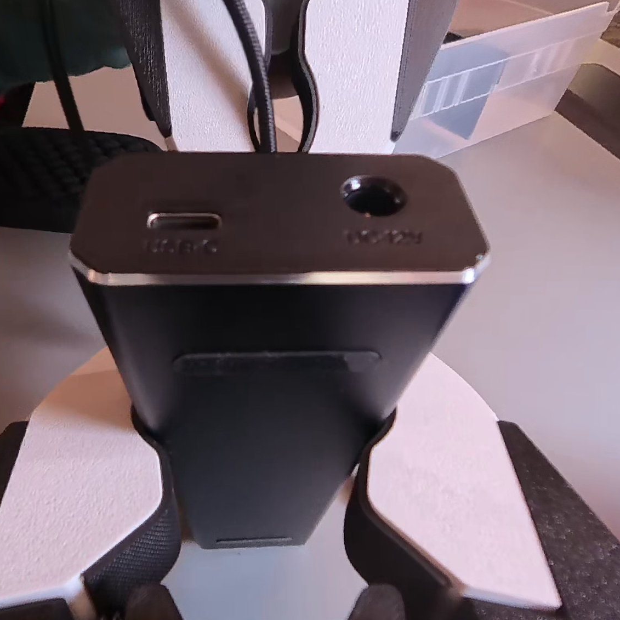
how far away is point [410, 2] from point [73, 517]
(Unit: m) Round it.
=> About 0.14 m
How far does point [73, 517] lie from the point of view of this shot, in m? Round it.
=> About 0.06 m
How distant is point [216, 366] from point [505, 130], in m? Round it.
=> About 0.51 m
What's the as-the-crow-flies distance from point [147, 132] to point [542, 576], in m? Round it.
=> About 0.48 m
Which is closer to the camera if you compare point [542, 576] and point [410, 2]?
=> Point [542, 576]
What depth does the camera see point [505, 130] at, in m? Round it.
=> About 0.49 m
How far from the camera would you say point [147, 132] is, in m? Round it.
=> About 0.44 m
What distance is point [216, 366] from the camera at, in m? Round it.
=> About 0.06 m
